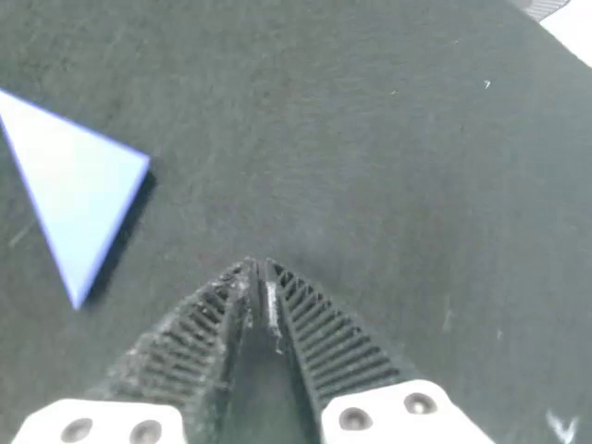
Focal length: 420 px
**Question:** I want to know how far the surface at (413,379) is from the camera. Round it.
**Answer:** 8 cm

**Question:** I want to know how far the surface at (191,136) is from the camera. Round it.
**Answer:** 15 cm

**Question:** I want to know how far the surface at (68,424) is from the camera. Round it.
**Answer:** 7 cm

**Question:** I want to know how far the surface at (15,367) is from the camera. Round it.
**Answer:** 12 cm

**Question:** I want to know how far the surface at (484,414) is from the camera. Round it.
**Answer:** 17 cm

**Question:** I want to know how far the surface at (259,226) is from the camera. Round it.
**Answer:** 15 cm

